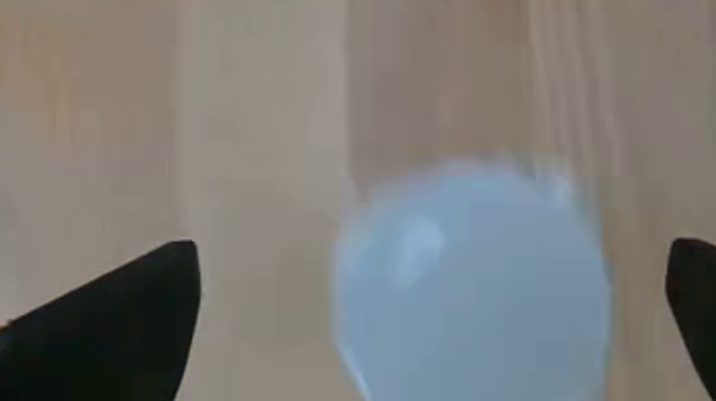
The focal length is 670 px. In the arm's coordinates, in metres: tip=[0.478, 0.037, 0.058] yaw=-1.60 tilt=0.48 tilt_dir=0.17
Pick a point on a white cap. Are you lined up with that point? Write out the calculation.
White cap: pixel (473, 303)
Spot straight below the gripper: (439, 273)
Offset right in the image ≈ 0.006 m
Offset up in the image ≈ -0.004 m
Image right, in the arm's axes = (cos(yaw), sin(yaw)) = (cos(-1.60), sin(-1.60)) = (-0.029, -1.000)
Image up, in the arm's axes = (-sin(yaw), cos(yaw)) = (1.000, -0.029)
Move = offset right · image right + offset up · image up = 0.006 · (-0.029, -1.000) + (-0.004) · (1.000, -0.029) = (-0.004, -0.006) m
Goal = tip + move = (0.478, 0.037) + (-0.004, -0.006) = (0.474, 0.031) m
Distance to move = √((-0.004)² + (-0.006)²) = 0.007 m
Lined up (within 0.02 m)? 0.007 < 0.02, so yes
